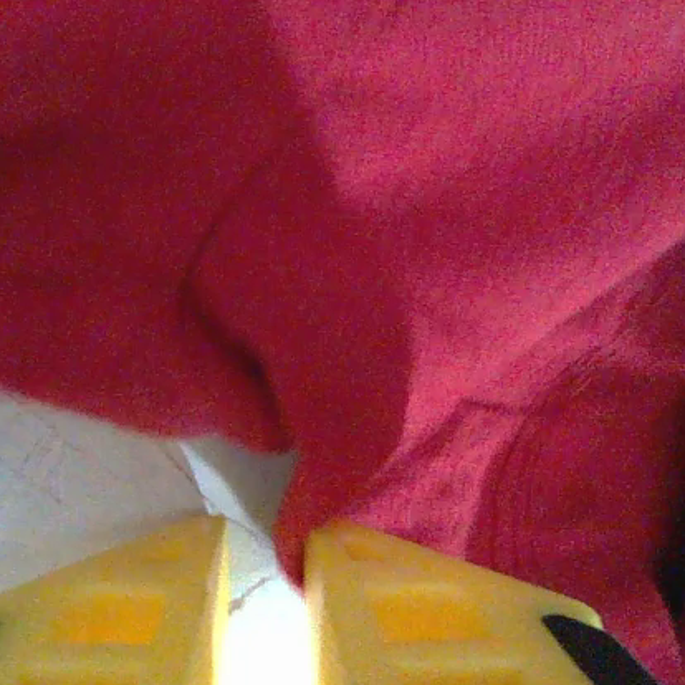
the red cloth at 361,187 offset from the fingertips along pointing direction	0.5 in
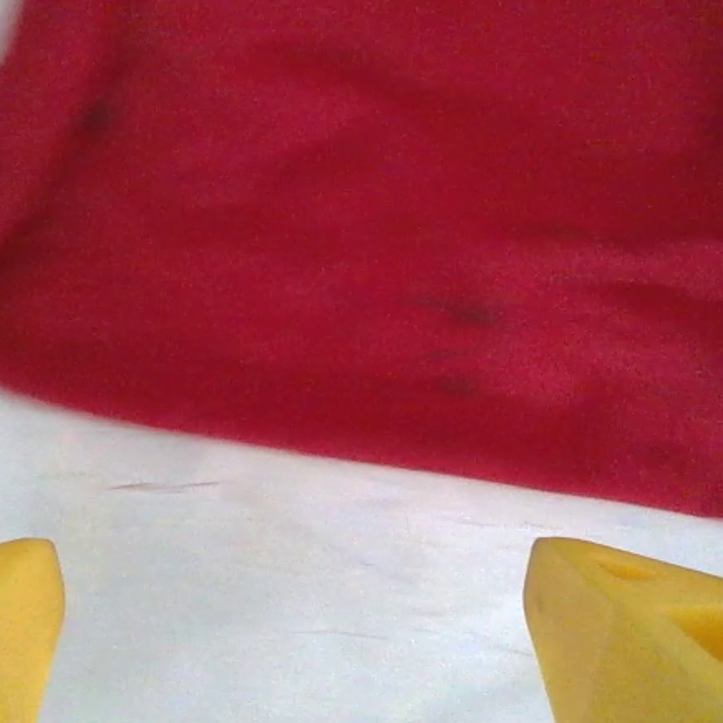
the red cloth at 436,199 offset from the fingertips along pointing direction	5.2 in
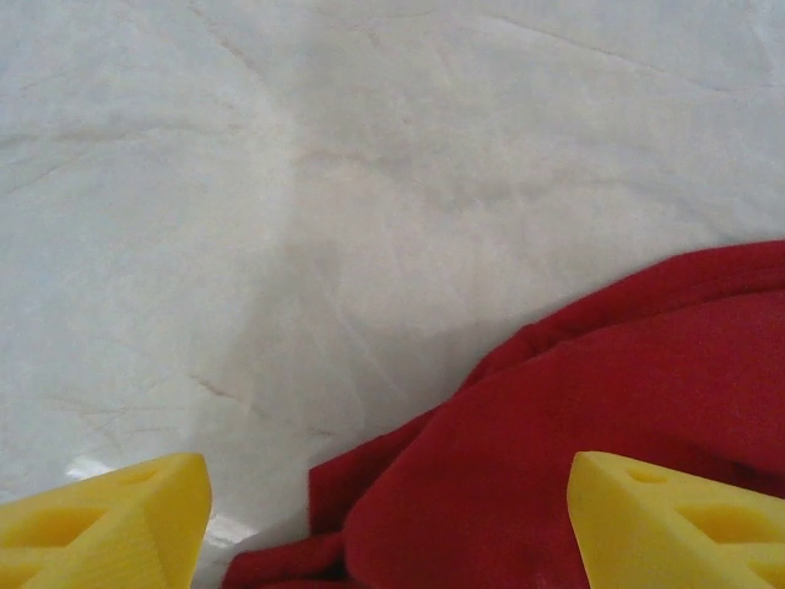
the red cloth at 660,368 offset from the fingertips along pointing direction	2.2 in
